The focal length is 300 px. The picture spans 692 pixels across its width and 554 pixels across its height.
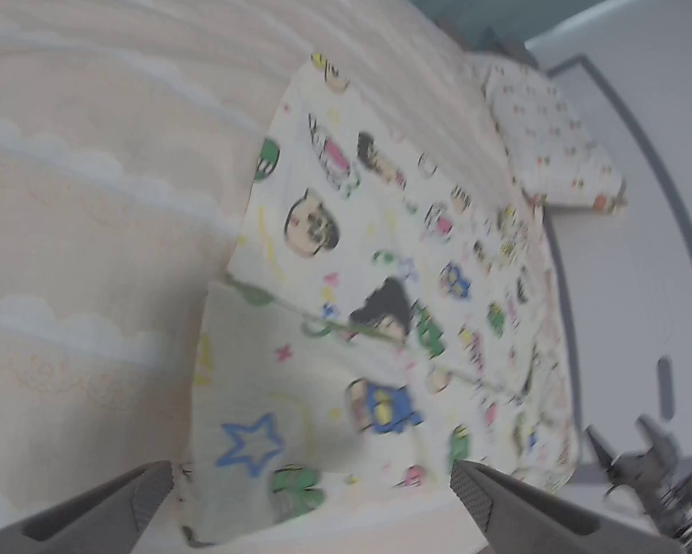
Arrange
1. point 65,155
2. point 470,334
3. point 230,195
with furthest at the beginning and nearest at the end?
point 470,334
point 230,195
point 65,155

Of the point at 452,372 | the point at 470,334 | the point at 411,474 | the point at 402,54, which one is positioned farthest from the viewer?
the point at 402,54

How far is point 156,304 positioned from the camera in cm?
11.5

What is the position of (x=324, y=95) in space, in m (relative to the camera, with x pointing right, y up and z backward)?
(-0.015, 0.150, -0.231)

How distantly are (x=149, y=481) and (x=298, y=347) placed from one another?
3.23 inches

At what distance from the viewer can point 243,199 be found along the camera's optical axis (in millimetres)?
163

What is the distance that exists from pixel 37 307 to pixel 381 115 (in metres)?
0.331

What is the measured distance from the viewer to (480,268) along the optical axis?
1.140ft

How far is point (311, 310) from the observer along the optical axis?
16.6 cm

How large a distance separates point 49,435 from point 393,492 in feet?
0.667

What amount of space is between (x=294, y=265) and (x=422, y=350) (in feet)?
0.373

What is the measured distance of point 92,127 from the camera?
0.370ft

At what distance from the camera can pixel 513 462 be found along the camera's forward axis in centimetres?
28.5

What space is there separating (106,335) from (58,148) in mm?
95

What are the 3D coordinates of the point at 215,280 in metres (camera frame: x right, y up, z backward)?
(-0.063, -0.001, -0.137)

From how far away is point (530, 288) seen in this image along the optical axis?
1.664ft

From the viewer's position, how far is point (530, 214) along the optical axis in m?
0.810

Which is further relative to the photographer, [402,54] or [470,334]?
[402,54]

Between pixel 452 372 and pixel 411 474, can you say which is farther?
pixel 452 372

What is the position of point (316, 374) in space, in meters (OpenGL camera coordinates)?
(-0.013, -0.044, -0.129)

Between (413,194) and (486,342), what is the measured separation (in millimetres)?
179

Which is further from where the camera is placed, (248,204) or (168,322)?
(248,204)

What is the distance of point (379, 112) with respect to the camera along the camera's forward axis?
12.08 inches
